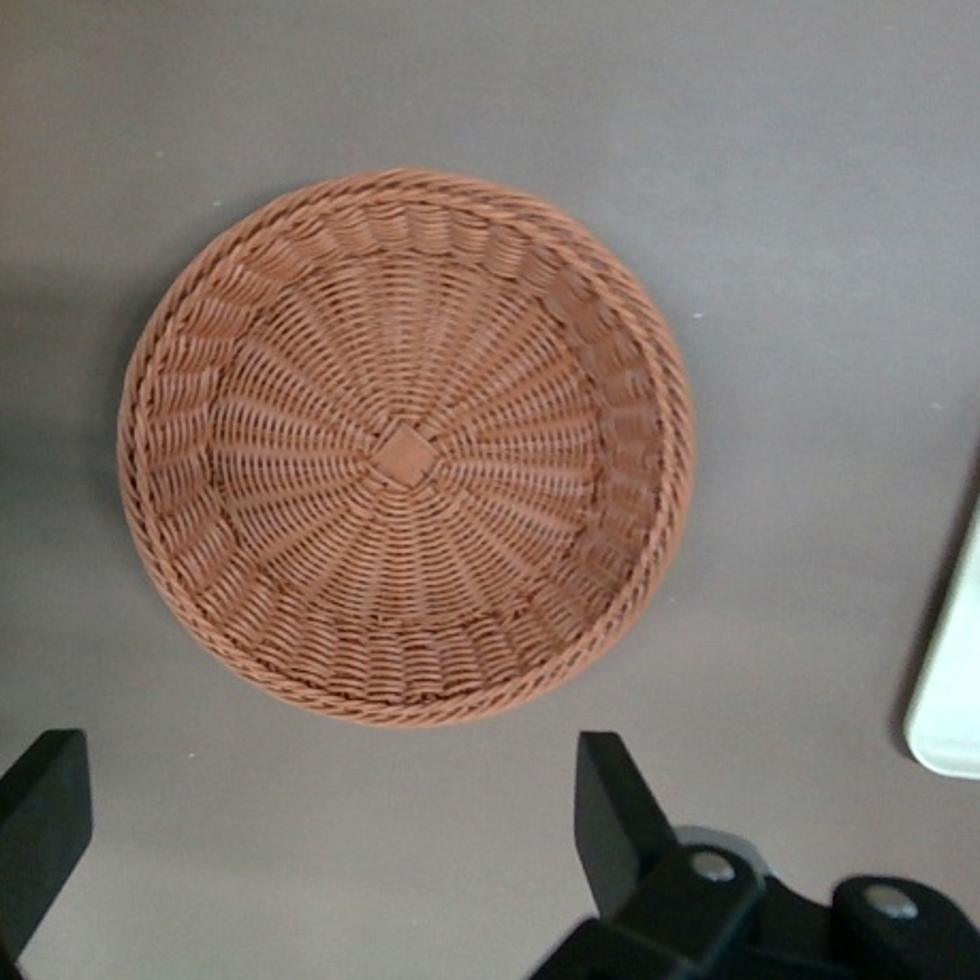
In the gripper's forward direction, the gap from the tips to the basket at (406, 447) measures 303 mm.
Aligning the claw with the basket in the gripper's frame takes 17 mm right and 20 mm up.
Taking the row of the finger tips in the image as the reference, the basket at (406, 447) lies above it.
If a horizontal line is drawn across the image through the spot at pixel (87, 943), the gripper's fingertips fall above it.
